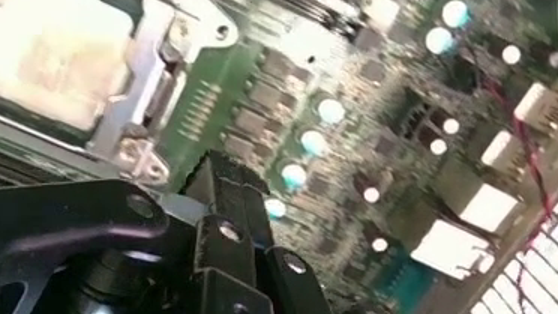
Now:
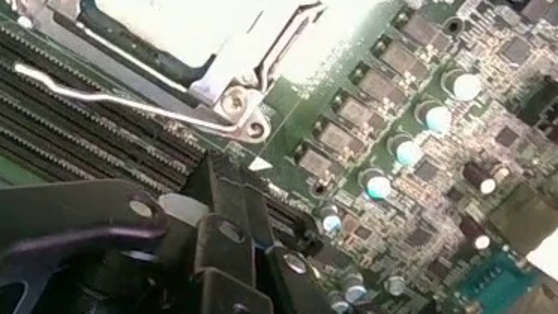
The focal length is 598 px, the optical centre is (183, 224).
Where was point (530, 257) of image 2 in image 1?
[414, 255]
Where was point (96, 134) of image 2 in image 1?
hidden
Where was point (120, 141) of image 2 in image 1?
hidden
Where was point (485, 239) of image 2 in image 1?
[381, 242]
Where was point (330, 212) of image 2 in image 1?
hidden
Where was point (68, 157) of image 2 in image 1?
out of view
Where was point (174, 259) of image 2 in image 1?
on the gripper
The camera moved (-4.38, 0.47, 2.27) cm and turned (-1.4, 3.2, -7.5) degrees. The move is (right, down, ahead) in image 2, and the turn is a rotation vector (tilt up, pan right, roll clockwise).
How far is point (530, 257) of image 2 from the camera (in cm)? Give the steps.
Same point in image 1: (414, 255)
Lens distortion: small
Corrected for the turn = (414, 255) rotated by (1.4, -3.2, 7.5) degrees = (371, 267)
Parallax in x = 371 − 530 = -159 px
Pixels from centre = 371 − 183 = 188 px
Depth = (focal length × move right − pixels from centre × move ahead) ÷ parallax = (598 × (-4.38) − 188 × 2.27) ÷ (-159) = (-2619.24 − 426.76) ÷ (-159) = -3046 ÷ (-159) = 19.2 cm
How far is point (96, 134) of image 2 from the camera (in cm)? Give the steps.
Same point in image 1: hidden, so can't triangulate
Depth ≈ 19.8 cm
